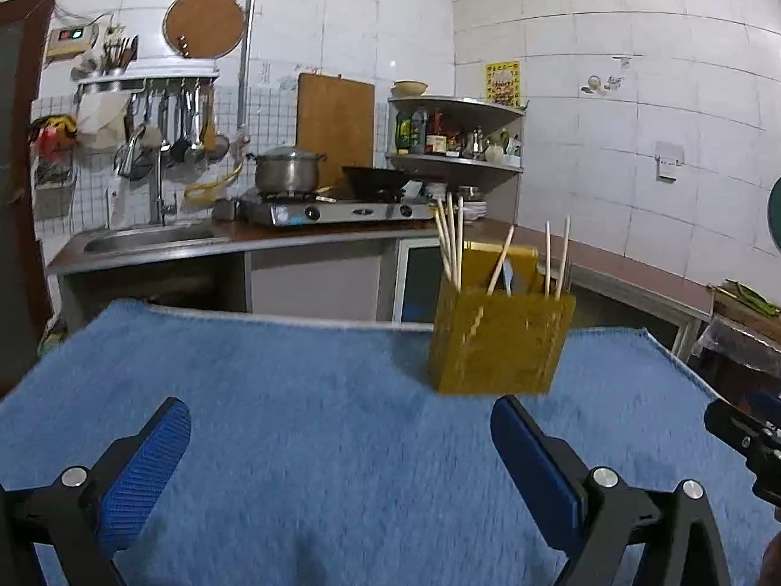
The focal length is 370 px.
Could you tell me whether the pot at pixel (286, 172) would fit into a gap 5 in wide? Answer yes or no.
No.
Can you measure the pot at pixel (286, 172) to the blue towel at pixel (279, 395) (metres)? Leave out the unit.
1.032
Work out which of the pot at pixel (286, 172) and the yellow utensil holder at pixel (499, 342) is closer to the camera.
yellow utensil holder
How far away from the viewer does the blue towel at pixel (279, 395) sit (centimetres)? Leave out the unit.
38.7
